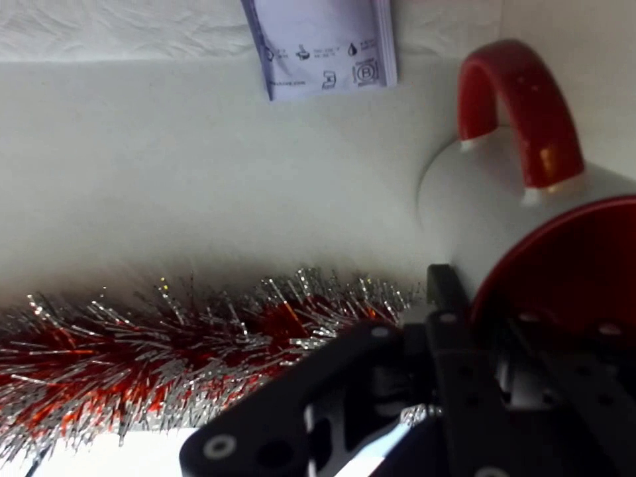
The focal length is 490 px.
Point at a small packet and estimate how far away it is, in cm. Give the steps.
Position in the image: (323, 38)
Edges: (257, 50), (392, 36)
Apparent span = √((392 − 257)² + (50 − 36)²) = 136 px
True span ≈ 5.7 cm
Distance = focal length × true span ÷ apparent span = 490 × 5.7 ÷ 136 = 20.5 cm
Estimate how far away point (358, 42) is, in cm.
20.2
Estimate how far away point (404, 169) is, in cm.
24.4
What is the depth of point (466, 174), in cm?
19.4
